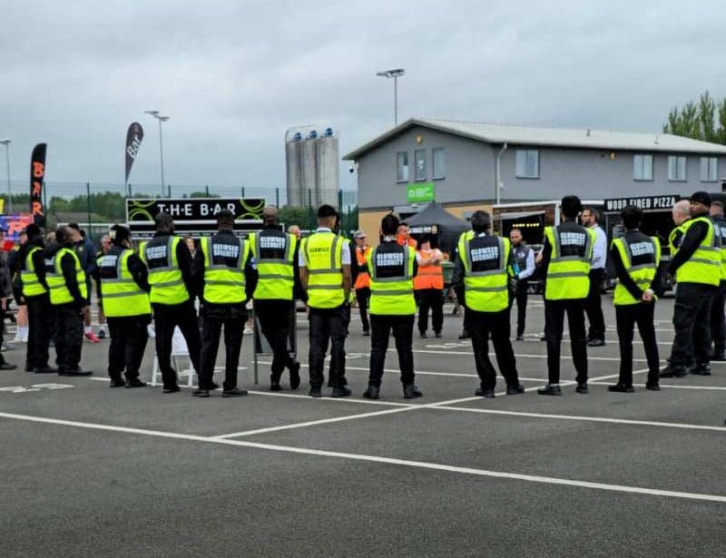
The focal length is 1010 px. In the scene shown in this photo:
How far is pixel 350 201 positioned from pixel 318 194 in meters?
1.51

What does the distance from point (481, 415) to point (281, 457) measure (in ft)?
8.32

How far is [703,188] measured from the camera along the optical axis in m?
58.6

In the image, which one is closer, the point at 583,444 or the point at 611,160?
the point at 583,444

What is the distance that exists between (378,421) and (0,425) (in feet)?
11.8

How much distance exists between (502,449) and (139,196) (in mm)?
34839

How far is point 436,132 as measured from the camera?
177 ft

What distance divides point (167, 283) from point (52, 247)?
10.9ft

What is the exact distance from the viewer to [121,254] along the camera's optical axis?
1220cm

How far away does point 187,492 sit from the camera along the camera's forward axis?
6.53 m

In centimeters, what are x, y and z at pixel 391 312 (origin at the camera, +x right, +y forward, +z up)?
(31, 1079, -36)

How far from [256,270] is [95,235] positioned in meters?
30.3

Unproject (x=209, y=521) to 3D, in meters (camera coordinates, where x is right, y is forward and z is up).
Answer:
(-0.89, 5.80, -1.40)

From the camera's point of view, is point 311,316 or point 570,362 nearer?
point 311,316

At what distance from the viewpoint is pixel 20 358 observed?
16328mm

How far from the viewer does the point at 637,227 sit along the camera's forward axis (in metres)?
11.0

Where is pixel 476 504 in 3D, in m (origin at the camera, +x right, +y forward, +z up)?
(0.69, 6.09, -1.36)

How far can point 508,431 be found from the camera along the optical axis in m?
8.51

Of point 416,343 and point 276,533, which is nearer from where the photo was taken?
point 276,533

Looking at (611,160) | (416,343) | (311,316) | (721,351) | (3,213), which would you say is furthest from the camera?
(611,160)

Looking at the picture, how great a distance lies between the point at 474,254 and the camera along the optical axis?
1084cm

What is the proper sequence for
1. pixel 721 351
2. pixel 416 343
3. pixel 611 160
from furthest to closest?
pixel 611 160, pixel 416 343, pixel 721 351

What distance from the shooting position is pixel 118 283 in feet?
39.8
